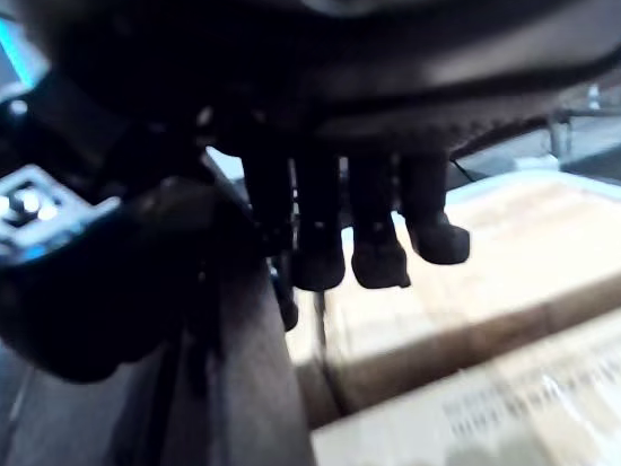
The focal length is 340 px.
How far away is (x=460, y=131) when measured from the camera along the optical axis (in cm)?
6.4

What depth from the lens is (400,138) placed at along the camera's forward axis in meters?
0.07

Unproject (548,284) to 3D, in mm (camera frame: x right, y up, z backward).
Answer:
(119, -26, -172)

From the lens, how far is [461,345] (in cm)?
16.7

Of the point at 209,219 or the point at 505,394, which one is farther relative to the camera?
the point at 505,394

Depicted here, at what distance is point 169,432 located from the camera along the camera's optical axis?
0.05 meters

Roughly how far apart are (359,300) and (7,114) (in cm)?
18.5

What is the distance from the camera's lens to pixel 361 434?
0.15 meters

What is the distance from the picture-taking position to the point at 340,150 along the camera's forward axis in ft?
0.23

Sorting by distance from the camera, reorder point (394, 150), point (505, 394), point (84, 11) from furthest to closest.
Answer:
point (505, 394) > point (394, 150) > point (84, 11)

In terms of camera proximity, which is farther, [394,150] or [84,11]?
[394,150]

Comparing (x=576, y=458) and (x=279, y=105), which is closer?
(x=279, y=105)

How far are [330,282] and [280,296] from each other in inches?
0.59

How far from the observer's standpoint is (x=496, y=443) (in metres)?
0.13

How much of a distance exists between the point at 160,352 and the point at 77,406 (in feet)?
0.04

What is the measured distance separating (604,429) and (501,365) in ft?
0.13

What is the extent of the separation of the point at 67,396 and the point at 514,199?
0.927 feet

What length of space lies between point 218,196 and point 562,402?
0.488 feet

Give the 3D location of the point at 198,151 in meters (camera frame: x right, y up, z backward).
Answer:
(-0.021, 0.015, -0.064)

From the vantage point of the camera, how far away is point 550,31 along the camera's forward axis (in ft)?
0.16

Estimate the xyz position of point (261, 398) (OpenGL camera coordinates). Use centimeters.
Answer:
(-0.9, -2.9, -6.0)

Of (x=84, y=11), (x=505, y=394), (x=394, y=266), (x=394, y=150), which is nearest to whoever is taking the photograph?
(x=84, y=11)

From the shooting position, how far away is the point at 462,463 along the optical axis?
12.5 cm
